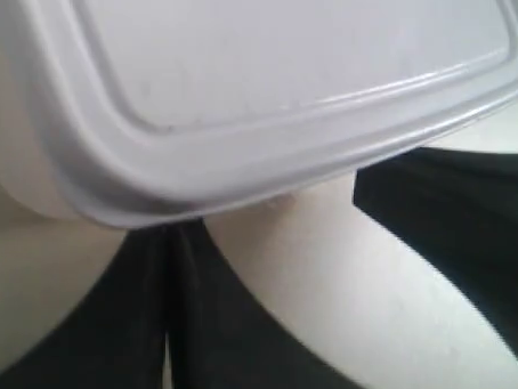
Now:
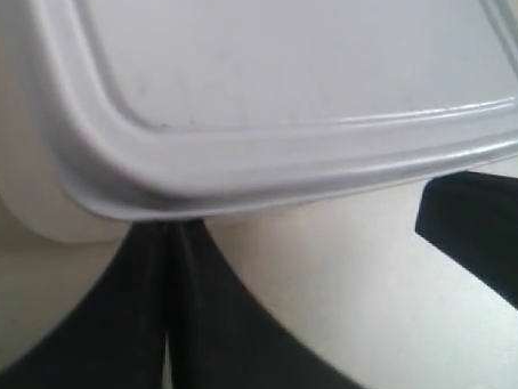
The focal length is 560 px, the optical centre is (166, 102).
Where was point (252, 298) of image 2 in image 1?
on the gripper
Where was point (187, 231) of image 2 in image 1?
on the gripper
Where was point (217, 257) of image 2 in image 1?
on the gripper
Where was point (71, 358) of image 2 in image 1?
on the gripper
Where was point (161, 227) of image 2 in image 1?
on the gripper
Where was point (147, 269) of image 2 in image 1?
on the gripper
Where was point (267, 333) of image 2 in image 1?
on the gripper
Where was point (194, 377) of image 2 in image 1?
on the gripper
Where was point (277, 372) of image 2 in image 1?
on the gripper
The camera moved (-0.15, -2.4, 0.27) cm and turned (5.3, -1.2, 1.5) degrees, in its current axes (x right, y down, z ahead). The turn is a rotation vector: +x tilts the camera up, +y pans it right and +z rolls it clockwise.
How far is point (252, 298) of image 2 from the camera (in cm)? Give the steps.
Match in image 1: it moves with the camera, so can't triangulate
Estimated depth ≈ 8.3 cm
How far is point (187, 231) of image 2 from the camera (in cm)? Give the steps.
Match in image 1: it moves with the camera, so can't triangulate
Estimated depth ≈ 10.4 cm
